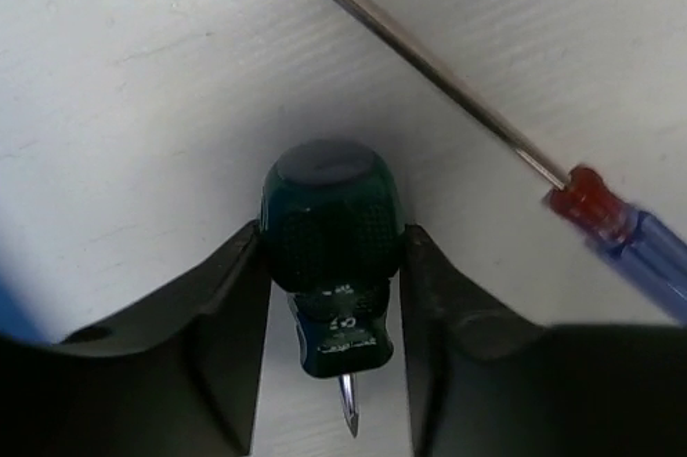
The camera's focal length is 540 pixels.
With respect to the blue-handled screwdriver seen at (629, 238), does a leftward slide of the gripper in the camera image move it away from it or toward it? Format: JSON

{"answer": "away from it"}

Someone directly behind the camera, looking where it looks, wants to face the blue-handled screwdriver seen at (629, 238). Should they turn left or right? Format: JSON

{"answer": "right"}

